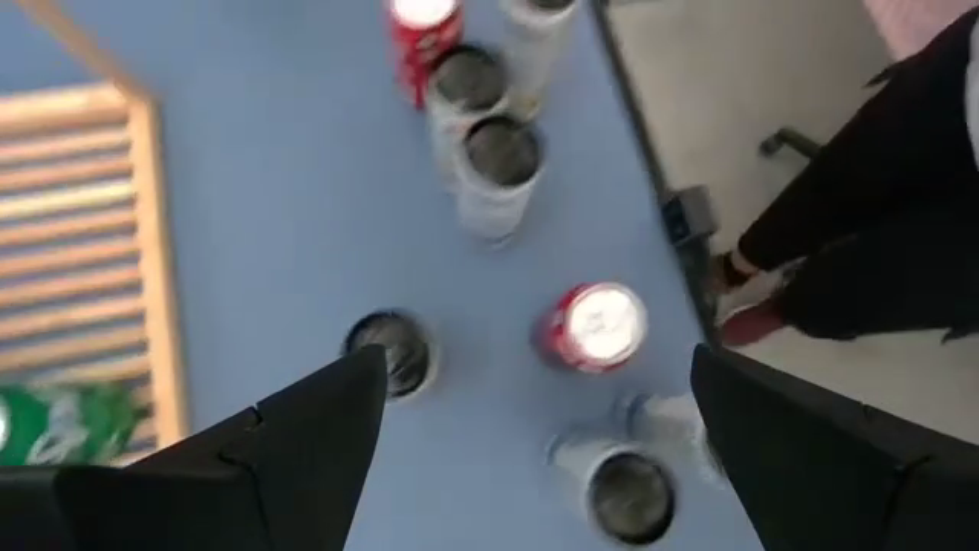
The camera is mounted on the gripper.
fingertip plane to the green can near 66,423: 0.179 m
jaw alignment to the red can near 419,46: 0.071 m left, 0.097 m up
the silver can near 467,81 approach depth from the jaw tips: 0.264 m
